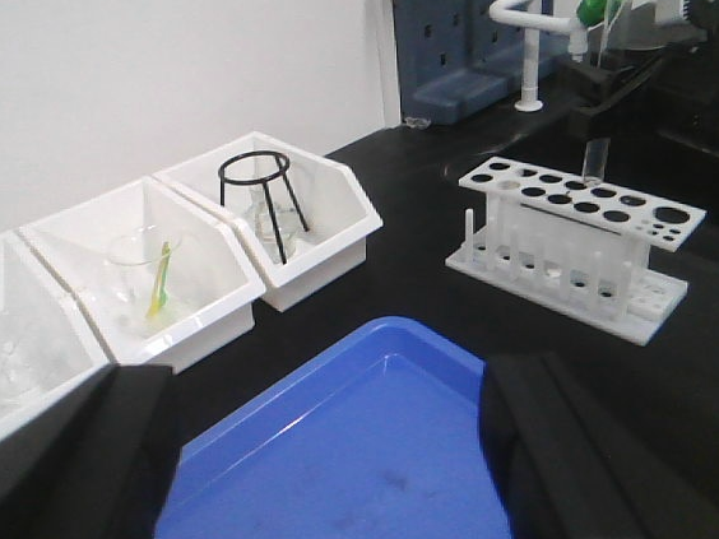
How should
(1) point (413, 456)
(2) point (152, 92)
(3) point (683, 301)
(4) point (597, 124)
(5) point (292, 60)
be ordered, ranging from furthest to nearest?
(5) point (292, 60) > (2) point (152, 92) > (3) point (683, 301) > (4) point (597, 124) > (1) point (413, 456)

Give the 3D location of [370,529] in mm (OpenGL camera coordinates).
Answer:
(7, -187, -466)

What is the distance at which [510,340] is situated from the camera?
0.611 metres

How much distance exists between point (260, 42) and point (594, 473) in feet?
2.760

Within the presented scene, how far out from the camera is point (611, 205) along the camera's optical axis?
0.608 m

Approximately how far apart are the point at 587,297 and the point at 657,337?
68 mm

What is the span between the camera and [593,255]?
0.595m

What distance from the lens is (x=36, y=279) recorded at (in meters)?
0.579

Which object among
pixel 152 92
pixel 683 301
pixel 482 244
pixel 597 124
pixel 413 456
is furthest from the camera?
pixel 152 92

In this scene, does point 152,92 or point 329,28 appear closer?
point 152,92

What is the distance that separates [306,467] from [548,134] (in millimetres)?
701

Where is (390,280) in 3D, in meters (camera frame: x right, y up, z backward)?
(0.035, -0.013, -0.708)

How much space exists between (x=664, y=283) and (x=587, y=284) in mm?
87

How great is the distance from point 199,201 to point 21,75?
23.8 centimetres

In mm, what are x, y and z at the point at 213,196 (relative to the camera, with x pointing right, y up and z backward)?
(-180, 90, -766)

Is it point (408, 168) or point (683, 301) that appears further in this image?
point (408, 168)

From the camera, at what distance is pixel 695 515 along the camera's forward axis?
0.271 feet

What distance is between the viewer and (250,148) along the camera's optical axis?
811 mm

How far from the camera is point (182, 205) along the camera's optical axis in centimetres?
66.5

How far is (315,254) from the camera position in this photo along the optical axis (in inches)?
25.80

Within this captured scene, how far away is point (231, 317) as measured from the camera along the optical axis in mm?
628

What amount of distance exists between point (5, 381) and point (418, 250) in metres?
0.456

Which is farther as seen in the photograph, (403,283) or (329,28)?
(329,28)
